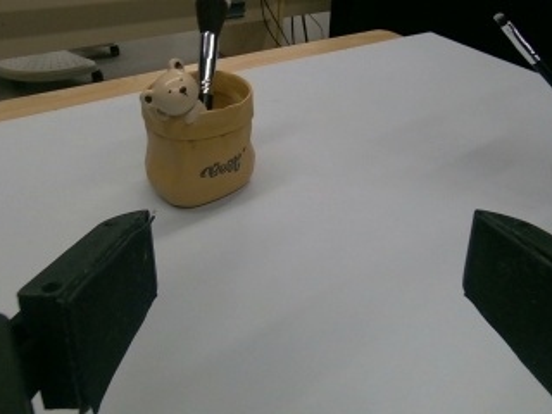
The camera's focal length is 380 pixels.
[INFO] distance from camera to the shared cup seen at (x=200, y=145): 0.25 metres
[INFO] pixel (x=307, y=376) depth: 0.19 metres
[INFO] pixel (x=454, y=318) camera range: 0.22 metres
